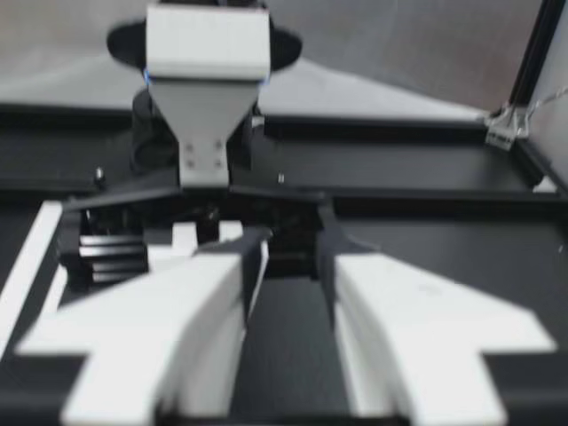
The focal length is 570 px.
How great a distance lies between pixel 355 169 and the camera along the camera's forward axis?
0.656 m

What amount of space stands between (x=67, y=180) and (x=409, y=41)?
0.499m

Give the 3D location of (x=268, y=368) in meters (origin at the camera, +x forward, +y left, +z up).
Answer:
(0.422, 0.010, -0.110)

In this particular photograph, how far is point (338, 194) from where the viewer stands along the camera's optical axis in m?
0.584

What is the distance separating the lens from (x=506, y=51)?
0.776 m

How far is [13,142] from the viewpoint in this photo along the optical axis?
2.085ft

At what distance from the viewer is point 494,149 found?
2.366 feet

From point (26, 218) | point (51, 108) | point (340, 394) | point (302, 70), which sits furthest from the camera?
point (302, 70)

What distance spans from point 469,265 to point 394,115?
302 millimetres

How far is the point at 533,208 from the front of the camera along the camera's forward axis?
2.008 feet

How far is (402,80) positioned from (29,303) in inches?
23.69

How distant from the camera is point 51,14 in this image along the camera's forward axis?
0.730 meters

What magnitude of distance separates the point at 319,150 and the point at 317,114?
8.4cm

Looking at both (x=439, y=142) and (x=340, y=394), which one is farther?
(x=439, y=142)

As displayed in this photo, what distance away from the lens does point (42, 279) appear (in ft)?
1.553

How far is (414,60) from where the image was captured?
0.808 meters

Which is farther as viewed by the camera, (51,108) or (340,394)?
(51,108)

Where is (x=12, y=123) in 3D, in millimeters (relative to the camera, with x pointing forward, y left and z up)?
(660, 314, 114)

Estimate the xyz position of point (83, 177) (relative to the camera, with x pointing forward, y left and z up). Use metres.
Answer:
(0.595, 0.208, 0.047)

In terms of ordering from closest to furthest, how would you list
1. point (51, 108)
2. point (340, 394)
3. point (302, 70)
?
point (340, 394), point (51, 108), point (302, 70)

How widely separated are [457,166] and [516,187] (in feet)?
0.235

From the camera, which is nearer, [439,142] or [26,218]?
[26,218]

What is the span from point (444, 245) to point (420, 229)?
3.0 centimetres
